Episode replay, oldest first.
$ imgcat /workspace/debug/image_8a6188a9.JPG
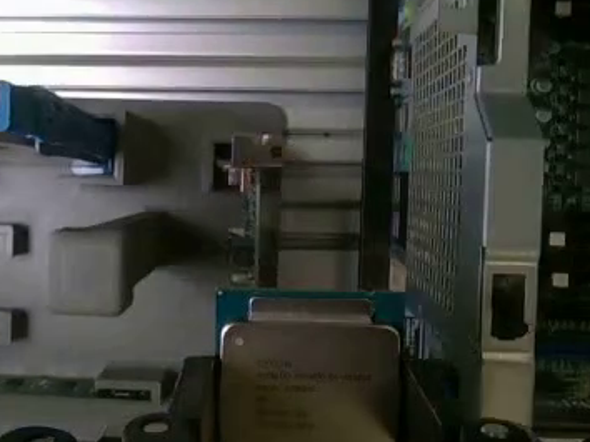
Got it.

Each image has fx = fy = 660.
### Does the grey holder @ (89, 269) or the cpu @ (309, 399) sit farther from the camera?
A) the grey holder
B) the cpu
A

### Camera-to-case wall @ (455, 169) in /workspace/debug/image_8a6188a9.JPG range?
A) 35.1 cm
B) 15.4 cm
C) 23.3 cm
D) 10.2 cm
C

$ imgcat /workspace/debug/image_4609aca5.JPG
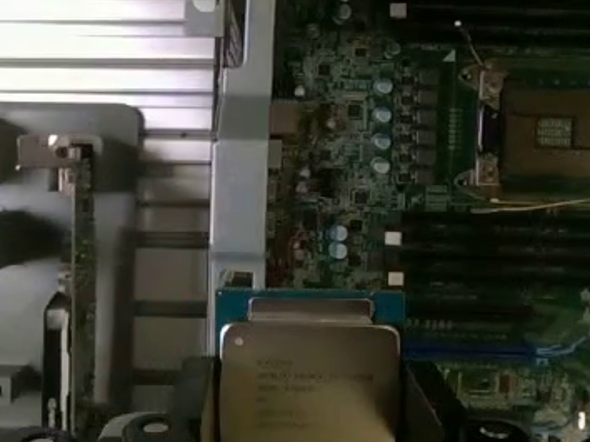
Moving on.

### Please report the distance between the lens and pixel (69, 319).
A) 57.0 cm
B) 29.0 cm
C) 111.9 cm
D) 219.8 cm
B

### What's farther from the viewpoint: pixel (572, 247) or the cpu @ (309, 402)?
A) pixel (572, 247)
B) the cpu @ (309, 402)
A

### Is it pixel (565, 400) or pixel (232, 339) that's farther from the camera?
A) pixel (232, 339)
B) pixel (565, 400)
B

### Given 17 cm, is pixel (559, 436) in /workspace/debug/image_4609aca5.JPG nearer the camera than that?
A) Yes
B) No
B

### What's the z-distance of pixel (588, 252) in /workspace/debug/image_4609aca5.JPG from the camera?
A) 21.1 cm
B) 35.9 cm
B

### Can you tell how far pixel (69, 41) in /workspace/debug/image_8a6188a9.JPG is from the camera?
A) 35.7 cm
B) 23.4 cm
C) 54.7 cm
A

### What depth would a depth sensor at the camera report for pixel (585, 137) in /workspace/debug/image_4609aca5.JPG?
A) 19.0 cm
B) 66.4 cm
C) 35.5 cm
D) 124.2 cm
C

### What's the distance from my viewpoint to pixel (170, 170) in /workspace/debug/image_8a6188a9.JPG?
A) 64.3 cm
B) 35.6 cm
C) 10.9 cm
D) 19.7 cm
B

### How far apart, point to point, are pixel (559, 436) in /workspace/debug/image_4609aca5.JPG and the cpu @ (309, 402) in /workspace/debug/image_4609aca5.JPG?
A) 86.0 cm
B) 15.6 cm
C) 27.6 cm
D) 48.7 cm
C

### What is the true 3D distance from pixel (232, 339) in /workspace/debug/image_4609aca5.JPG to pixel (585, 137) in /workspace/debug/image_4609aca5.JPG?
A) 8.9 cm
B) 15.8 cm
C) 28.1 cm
C

